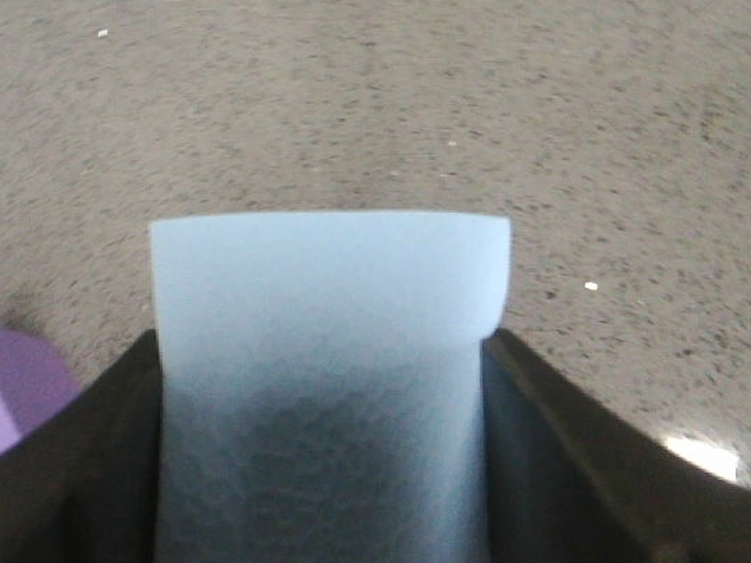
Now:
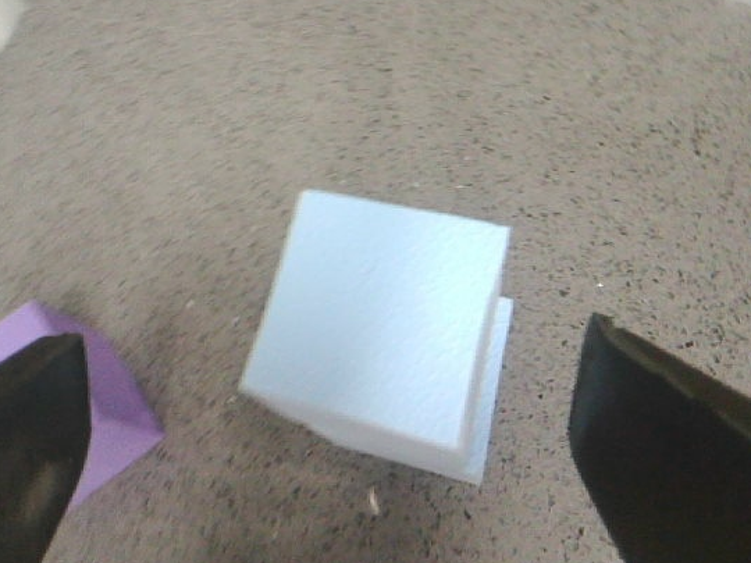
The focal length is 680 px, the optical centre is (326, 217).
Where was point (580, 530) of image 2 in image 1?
hidden
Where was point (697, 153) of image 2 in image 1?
[706, 139]
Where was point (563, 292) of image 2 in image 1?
[551, 294]
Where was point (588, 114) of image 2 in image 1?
[588, 95]
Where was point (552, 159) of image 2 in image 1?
[546, 145]
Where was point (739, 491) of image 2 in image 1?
on the gripper
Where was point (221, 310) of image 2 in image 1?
hidden
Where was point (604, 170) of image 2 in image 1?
[603, 158]
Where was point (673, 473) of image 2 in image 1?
on the gripper
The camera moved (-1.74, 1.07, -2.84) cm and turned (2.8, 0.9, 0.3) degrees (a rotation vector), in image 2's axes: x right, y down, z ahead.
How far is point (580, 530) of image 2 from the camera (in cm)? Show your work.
In image 1: hidden, so can't triangulate
Estimated depth ≈ 25.5 cm
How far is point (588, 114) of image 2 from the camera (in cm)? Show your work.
In image 1: (588, 95)
Lens distortion: small
Corrected for the turn = (588, 95) rotated by (-2.8, -0.9, -0.3) degrees = (573, 128)
Parallax in x = 573 − 588 = -15 px
Pixels from centre = 573 − 326 = 247 px
Depth = (focal length × move right − pixels from centre × move ahead) / parallax = (680 × (-1.74) − 247 × (-2.84)) / (-15) = (-1183.2 − (-701.48)) / (-15) = -481.72 / (-15) = 32.1 cm
